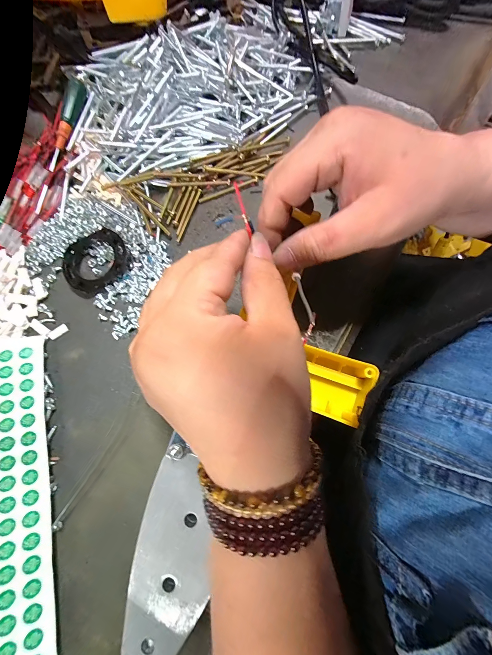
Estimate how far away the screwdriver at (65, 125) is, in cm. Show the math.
Edges: (76, 79), (53, 172)
Physical size parallel to the image plane: about 9.3 cm
Size in the image = sqrt((76 - 53)^2 + (172 - 79)^2) = 96 px
Focal length: about 270 px
Distance from the camera = focal length * physical size / size in the image = 270 * 9.3 / 96 = 26.2 cm
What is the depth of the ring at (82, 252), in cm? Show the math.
Edges: (66, 281), (123, 241)
Physical size parallel to the image plane: about 6.0 cm
Size in the image = sqrt((123 - 66)^2 + (281 - 241)^2) = 70 px
Distance from the camera = focal length * physical size / size in the image = 270 * 6.0 / 70 = 23.1 cm
